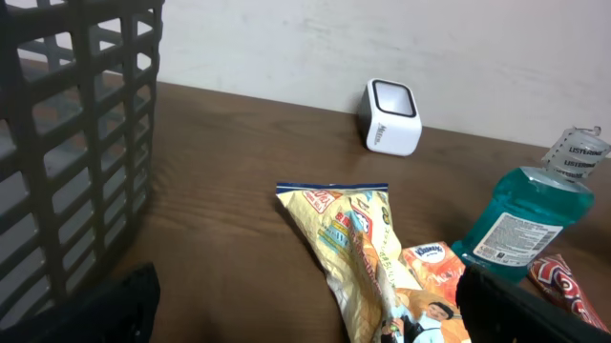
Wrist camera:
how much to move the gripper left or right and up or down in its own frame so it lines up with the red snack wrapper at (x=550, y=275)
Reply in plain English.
It's 25.7 centimetres to the right and 16.9 centimetres down in the gripper's frame.
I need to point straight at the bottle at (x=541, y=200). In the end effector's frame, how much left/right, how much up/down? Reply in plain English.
In the gripper's own frame, pointing the fingers straight at the bottle at (x=541, y=200) calls for a shift of 20.2 centimetres to the right and 6.6 centimetres down.
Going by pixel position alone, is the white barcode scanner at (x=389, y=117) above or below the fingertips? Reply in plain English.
The white barcode scanner at (x=389, y=117) appears above the fingertips in the shot.
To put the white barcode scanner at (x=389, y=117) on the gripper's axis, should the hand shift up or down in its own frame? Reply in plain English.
It's down in the gripper's frame.
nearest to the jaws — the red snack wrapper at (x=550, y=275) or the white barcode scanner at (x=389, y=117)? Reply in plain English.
The red snack wrapper is closer.
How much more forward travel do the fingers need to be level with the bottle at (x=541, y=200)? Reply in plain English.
15.7 centimetres forward.
